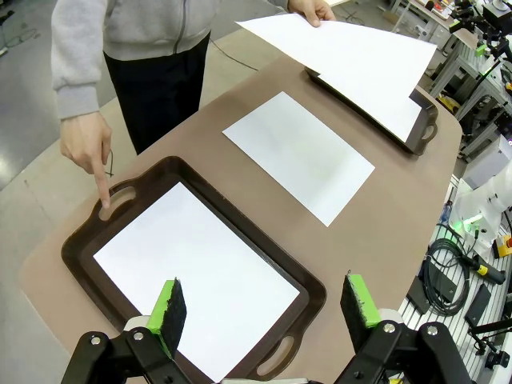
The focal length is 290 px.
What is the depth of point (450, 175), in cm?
69.0
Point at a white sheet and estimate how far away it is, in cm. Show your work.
Location: (308, 159)
Opposite edges: (254, 110), (351, 197)
Span in the image = √((351 − 254)² + (197 − 110)²) = 130 px
Physical span ≈ 29.3 cm
Distance from the camera = focal length × physical span / span in the image = 290 × 29.3 / 130 = 65.4 cm
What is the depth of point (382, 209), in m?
0.594
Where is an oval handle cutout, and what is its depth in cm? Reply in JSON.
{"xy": [126, 194], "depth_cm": 50.0}
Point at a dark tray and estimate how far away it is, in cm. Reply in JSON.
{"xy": [81, 248], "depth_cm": 44.1}
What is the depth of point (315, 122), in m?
0.667
